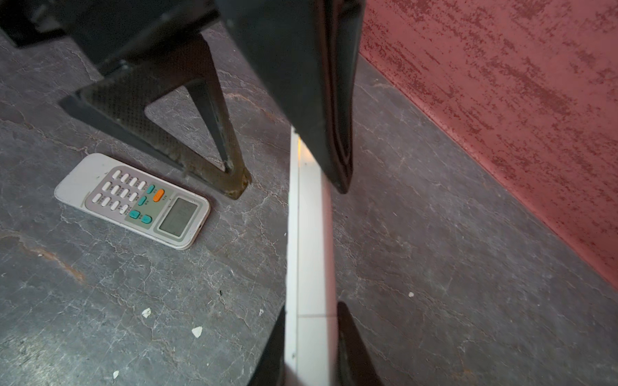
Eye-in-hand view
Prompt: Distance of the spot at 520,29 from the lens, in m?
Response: 0.31 meters, roughly.

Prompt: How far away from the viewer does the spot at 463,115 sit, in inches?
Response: Somewhere near 17 inches.

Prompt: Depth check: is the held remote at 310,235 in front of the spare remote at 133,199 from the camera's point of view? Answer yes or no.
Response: Yes

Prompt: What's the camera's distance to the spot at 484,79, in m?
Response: It's about 0.37 meters away.

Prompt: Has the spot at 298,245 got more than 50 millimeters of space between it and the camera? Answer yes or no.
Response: Yes

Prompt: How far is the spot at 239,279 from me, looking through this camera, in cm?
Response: 25 centimeters.

